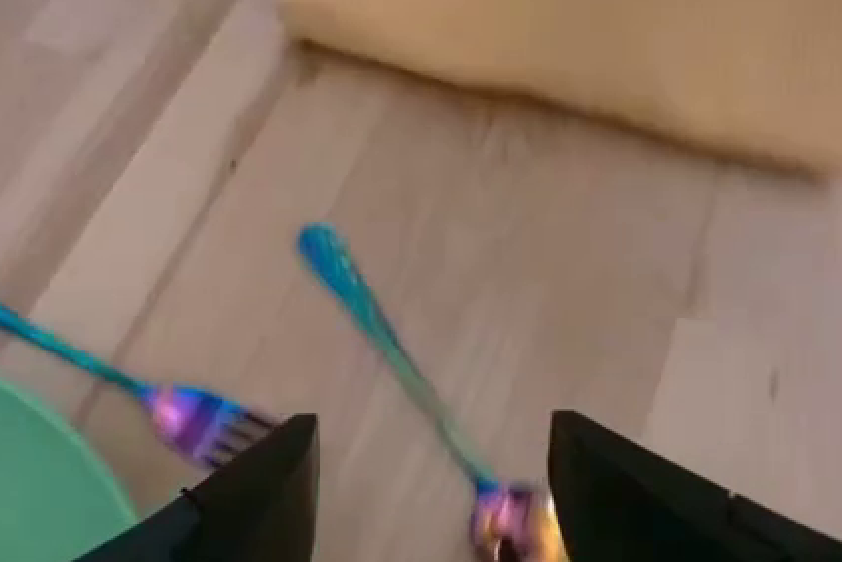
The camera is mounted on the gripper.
Question: After flipping this image so top swaps with bottom, is the cloth at (721, 56) on the right or left?
Answer: right

Question: Trimming one side off the image so that the part of the cloth at (721, 56) is cut out, which side goes, the left or right?
Answer: right

